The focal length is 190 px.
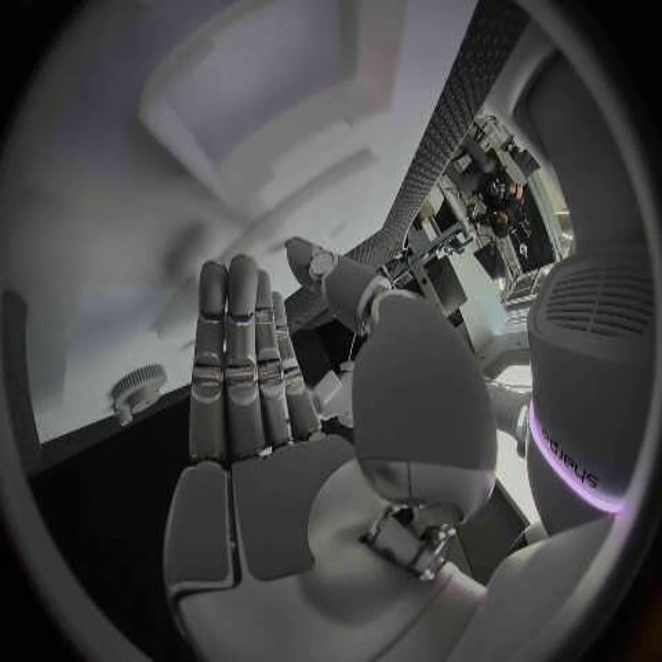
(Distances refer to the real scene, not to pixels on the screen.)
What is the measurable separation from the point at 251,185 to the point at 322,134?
1.47 inches

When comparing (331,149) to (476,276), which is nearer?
(331,149)

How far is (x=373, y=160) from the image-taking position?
102mm

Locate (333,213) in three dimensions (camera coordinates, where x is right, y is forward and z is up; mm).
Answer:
(6, 134, 73)

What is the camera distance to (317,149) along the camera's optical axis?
74 mm

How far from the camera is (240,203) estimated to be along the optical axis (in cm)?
7.6

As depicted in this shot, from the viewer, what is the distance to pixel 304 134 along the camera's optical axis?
2.44 inches

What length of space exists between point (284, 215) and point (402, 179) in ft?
0.412

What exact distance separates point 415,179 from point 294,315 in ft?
1.041

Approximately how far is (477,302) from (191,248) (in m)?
3.807

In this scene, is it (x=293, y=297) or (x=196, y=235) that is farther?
(x=293, y=297)

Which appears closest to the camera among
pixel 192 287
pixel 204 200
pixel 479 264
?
pixel 204 200

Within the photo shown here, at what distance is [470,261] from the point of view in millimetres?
2401

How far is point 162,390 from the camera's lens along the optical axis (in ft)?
0.652

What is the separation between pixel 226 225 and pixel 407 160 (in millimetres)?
145

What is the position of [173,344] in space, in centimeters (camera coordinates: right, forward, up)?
(-14.0, 13.4, -1.0)

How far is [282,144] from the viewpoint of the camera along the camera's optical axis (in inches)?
2.40

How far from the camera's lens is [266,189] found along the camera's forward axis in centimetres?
7.9

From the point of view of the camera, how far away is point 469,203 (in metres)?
1.745

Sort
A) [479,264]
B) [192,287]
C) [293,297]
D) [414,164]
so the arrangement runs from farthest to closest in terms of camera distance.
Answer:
1. [479,264]
2. [293,297]
3. [414,164]
4. [192,287]

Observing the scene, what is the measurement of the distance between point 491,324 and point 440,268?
2.831m

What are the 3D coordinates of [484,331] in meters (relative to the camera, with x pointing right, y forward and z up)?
(3.056, 2.802, -0.025)

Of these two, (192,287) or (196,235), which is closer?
(196,235)
